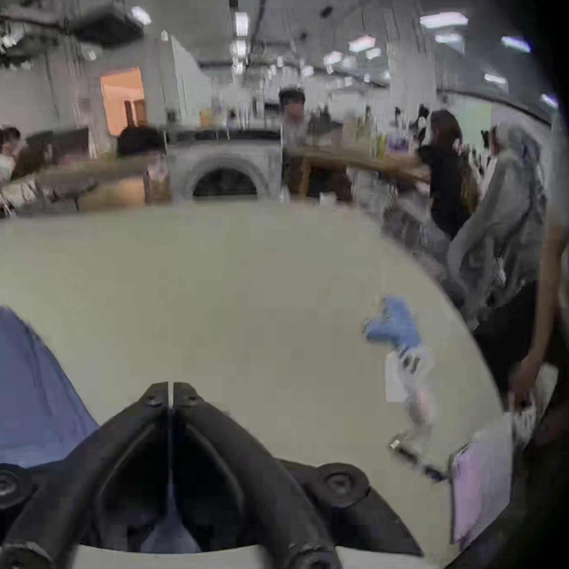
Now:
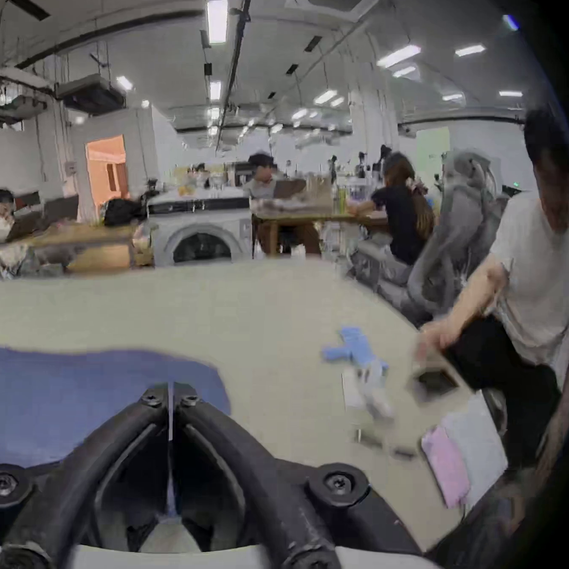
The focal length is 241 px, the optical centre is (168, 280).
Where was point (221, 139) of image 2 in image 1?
[247, 78]
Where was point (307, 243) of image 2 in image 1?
[339, 191]
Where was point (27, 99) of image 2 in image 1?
[35, 37]
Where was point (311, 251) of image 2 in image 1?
[342, 201]
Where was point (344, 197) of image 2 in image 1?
[383, 145]
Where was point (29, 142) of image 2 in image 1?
[39, 80]
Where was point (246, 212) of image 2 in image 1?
[276, 145]
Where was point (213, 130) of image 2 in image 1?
[238, 67]
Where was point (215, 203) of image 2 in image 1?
[240, 134]
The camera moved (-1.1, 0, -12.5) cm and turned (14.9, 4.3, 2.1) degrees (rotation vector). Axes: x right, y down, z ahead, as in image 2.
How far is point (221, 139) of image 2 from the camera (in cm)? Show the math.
In image 1: (247, 78)
Lens distortion: too large to triangulate
Estimated depth ≈ 711.9 cm
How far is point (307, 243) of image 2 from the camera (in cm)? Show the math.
In image 1: (339, 191)
Lens distortion: too large to triangulate
Estimated depth ≈ 164.4 cm
